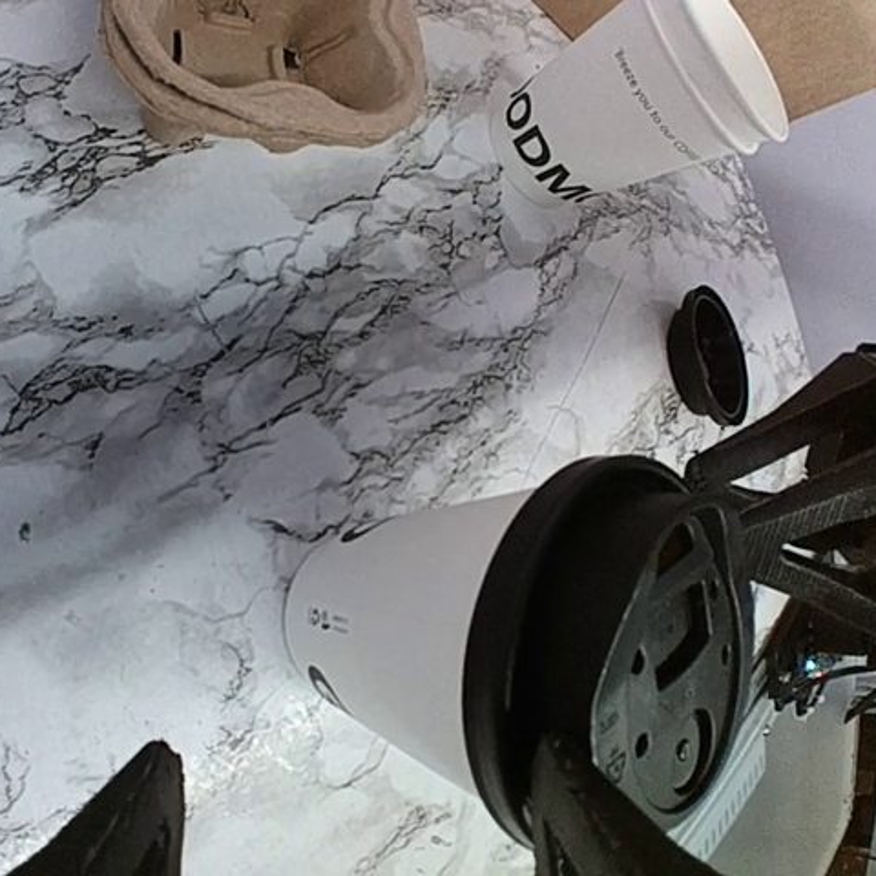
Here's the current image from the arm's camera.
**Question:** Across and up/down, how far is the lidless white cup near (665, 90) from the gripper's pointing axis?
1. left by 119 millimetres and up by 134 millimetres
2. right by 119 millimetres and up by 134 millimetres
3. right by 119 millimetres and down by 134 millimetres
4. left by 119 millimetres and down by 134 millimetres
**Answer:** 2. right by 119 millimetres and up by 134 millimetres

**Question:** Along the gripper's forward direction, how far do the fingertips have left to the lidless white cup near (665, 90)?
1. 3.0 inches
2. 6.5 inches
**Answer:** 2. 6.5 inches

